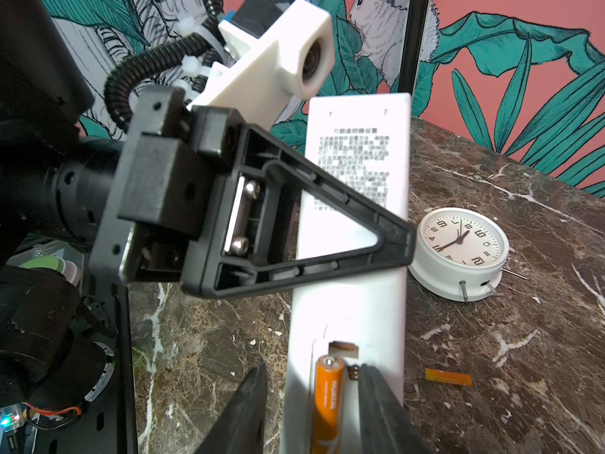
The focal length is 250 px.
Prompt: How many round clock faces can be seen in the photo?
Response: There is one clock face.

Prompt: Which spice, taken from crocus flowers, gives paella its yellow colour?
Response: Saffron

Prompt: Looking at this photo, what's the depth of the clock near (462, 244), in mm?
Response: About 312 millimetres

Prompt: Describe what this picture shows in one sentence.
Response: Black robotic gripper parts are seen around a long white device with an open compartment, above a dark marbled surface with leafy pink wallpaper behind.

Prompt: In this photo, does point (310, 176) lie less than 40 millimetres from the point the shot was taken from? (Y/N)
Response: N

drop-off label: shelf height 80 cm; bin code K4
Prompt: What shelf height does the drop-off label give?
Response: 80 cm

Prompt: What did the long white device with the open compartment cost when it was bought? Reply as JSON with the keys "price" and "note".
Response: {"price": null, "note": "The price can't be told from the photo."}

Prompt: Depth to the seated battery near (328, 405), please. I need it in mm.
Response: About 92 millimetres

